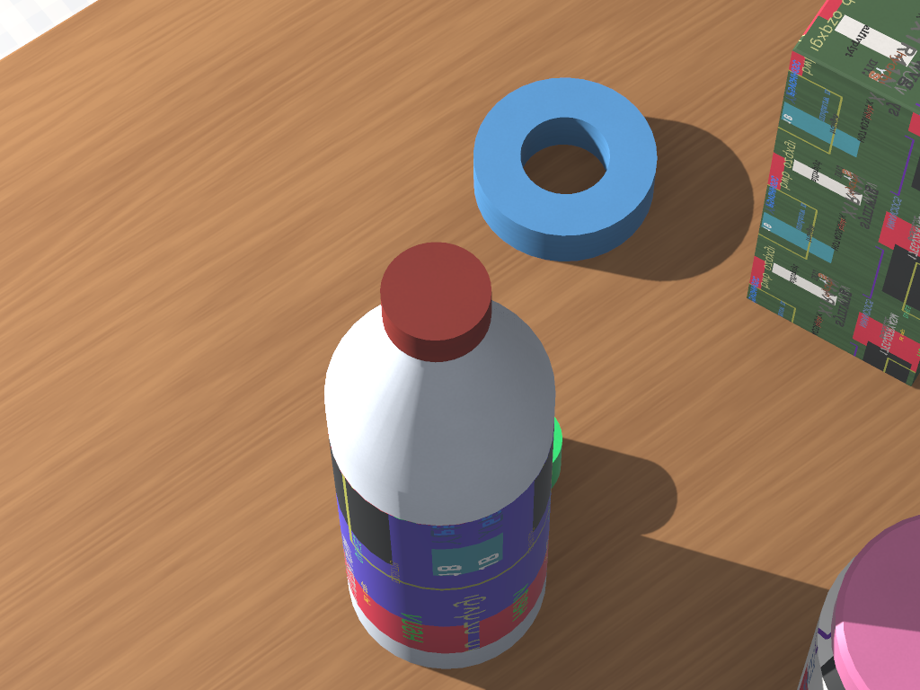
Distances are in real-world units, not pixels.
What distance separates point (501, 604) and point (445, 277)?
0.163m

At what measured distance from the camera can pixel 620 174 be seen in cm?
94.3

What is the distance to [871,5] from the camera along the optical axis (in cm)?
80.4

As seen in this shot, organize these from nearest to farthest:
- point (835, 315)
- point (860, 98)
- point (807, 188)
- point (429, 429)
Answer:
point (429, 429) → point (860, 98) → point (807, 188) → point (835, 315)

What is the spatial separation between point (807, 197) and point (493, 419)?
172 millimetres

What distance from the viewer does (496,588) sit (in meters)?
0.826

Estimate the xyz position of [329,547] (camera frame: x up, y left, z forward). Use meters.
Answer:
(-0.069, 0.044, 0.900)

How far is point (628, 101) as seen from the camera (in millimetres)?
956

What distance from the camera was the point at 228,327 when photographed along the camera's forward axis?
0.938m

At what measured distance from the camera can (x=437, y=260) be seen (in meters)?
0.716

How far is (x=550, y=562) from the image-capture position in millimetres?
897

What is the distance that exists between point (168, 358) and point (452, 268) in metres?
0.241

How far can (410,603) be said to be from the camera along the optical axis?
32.72 inches

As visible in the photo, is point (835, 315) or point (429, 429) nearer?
point (429, 429)

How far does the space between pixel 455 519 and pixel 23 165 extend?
281 millimetres

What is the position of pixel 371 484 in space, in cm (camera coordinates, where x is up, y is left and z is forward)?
(-4.0, 2.5, 76.0)

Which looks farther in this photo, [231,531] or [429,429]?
[231,531]
